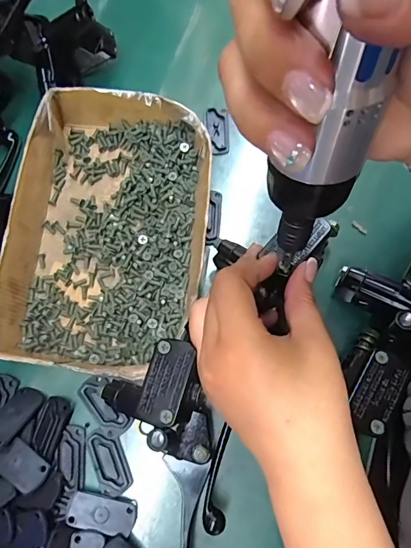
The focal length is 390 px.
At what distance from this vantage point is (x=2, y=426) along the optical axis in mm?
267

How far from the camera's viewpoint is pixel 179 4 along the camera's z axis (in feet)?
1.935

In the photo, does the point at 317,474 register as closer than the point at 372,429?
Yes

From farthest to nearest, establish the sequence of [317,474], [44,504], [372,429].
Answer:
1. [44,504]
2. [372,429]
3. [317,474]

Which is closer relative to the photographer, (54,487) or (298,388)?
(298,388)

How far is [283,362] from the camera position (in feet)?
0.660

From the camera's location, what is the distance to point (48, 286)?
12.32 inches

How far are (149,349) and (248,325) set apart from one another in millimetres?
115

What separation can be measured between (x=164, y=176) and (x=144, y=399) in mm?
189

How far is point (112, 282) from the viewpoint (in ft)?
1.044

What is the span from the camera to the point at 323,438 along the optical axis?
20.0 centimetres

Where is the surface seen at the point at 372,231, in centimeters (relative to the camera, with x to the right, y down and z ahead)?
(14.1, -3.6, 34.1)

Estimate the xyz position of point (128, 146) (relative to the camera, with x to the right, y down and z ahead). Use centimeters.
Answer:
(-6.9, -11.3, 34.8)

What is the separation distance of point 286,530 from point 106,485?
0.439ft

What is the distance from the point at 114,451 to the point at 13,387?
0.305ft

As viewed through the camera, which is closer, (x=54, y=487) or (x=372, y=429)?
(x=372, y=429)

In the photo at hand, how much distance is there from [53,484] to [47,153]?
0.260m

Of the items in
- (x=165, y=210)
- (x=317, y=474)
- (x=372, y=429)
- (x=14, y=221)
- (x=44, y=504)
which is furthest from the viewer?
(x=165, y=210)

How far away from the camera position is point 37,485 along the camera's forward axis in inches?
10.00

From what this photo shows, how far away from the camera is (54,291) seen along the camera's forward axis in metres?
0.309

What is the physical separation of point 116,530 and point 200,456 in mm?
86

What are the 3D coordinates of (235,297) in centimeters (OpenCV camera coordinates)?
(1.6, 1.3, 21.0)

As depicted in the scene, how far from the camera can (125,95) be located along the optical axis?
32.9cm
